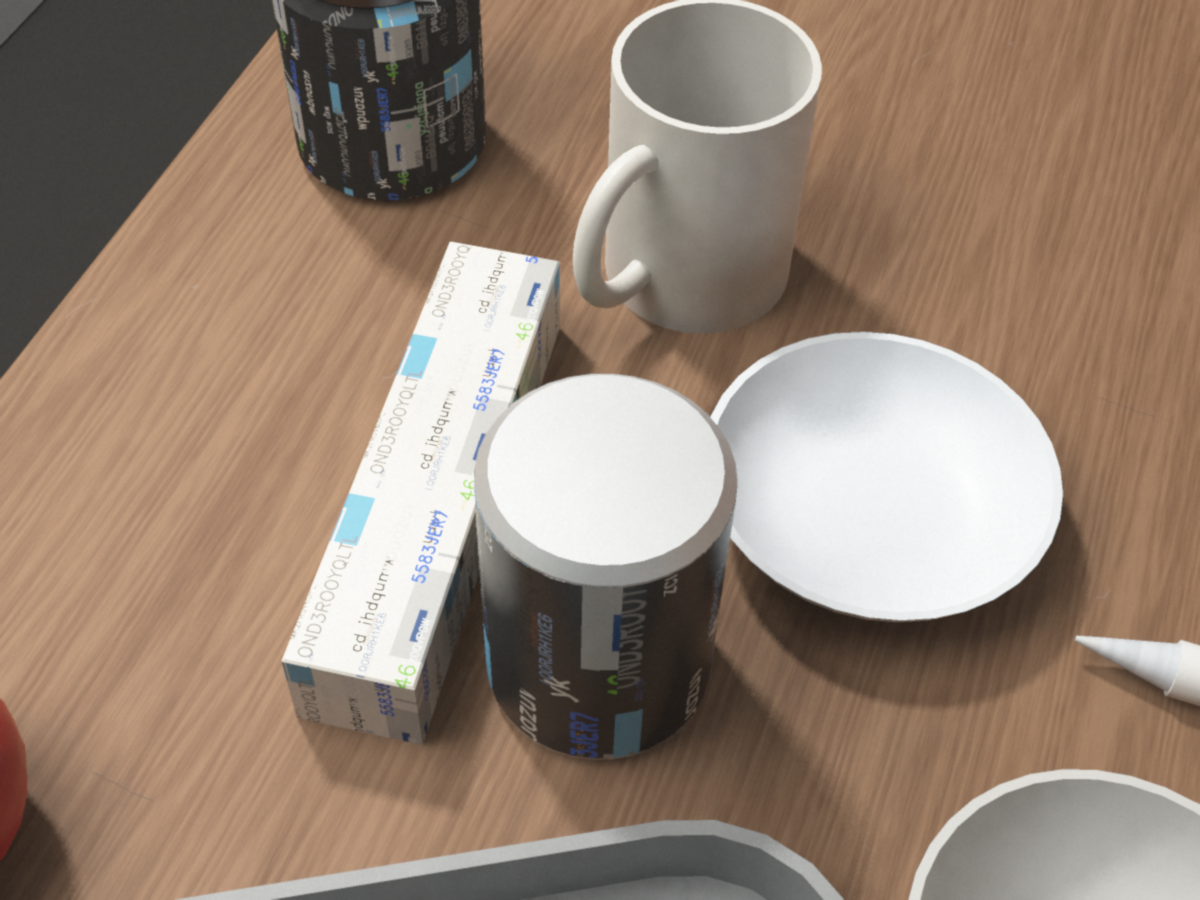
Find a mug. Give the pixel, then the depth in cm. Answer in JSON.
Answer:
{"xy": [696, 181], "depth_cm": 56.3}

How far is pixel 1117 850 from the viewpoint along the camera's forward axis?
48.0cm

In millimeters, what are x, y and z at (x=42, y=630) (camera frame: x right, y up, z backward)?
(-187, -61, -538)

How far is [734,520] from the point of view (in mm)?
548

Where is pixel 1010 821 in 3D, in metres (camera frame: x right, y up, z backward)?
(0.121, -0.110, -0.475)

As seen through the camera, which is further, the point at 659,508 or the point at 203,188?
the point at 203,188

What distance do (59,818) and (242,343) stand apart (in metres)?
0.198

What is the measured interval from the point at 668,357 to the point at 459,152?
0.415ft

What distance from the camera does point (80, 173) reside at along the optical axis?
1.754m

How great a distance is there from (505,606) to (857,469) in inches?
6.87

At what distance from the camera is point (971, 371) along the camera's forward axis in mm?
581

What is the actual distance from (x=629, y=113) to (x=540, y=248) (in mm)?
105

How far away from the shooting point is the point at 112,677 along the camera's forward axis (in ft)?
1.732

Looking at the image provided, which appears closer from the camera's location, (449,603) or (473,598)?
(449,603)

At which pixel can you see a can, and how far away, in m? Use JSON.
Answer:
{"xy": [602, 561], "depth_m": 0.428}

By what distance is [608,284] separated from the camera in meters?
0.593

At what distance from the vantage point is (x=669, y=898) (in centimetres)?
48.3

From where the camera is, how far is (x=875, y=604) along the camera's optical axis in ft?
1.767

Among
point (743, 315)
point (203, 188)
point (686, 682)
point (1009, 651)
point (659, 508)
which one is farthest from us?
point (203, 188)
